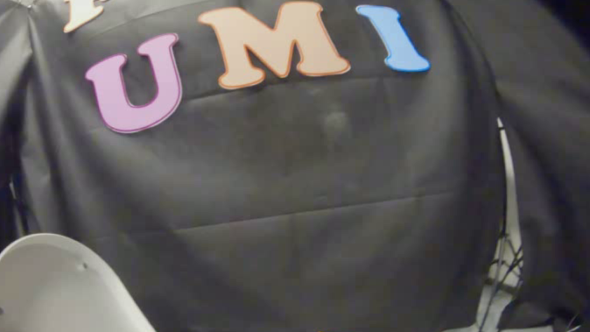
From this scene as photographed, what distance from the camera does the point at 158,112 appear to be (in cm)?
72.8

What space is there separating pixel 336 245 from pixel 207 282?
374 millimetres

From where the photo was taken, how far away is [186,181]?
2.358 ft

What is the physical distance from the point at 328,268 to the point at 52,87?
1.09 meters

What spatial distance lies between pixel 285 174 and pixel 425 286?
56.0 centimetres

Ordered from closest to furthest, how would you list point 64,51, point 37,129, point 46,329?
point 46,329 < point 37,129 < point 64,51

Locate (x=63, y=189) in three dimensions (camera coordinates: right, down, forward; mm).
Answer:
(-686, 37, 661)

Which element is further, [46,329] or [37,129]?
[37,129]

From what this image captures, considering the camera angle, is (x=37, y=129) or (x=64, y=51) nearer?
(x=37, y=129)

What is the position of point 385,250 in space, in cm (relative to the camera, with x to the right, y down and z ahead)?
(25.5, 24.5, 72.8)

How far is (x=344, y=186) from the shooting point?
29.30 inches

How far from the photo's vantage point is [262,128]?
74.6cm

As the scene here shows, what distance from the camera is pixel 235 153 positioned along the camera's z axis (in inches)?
28.98

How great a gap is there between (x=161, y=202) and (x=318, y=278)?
0.49 metres

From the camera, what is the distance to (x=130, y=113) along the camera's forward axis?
72.2cm

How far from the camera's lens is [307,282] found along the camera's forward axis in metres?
0.71

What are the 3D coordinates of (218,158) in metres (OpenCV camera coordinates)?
(-0.196, -0.027, 0.732)

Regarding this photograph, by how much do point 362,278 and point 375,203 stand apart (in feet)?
0.77

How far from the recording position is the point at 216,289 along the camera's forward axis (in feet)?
2.29

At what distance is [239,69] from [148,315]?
34.57 inches

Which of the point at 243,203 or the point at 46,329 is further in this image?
the point at 243,203

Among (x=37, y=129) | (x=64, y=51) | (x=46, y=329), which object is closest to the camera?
(x=46, y=329)

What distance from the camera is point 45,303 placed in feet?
0.85
